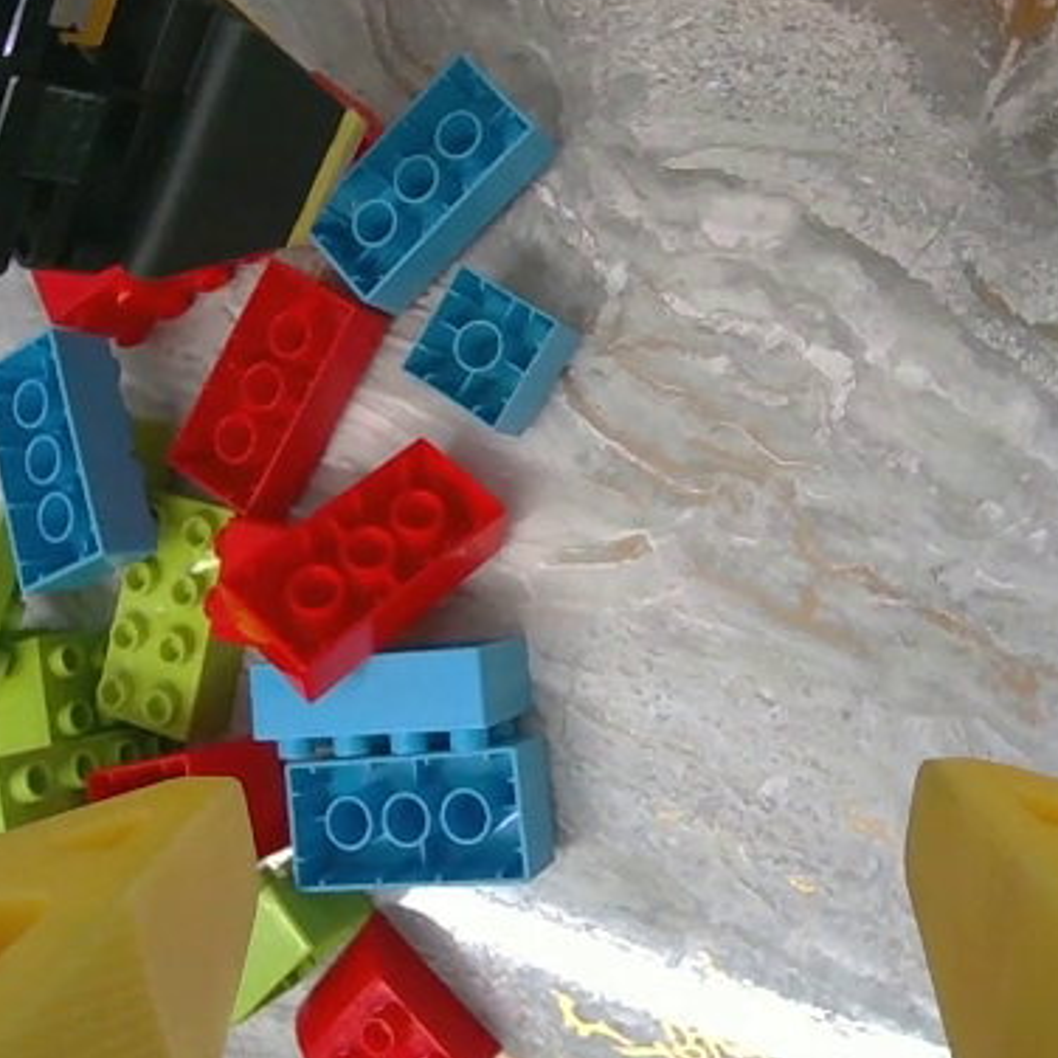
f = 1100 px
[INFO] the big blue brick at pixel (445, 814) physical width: 3 cm
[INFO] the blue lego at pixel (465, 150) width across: 4 cm
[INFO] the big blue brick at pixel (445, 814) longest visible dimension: 7 cm
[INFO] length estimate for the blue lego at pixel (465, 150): 6 cm
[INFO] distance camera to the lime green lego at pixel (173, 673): 30 cm
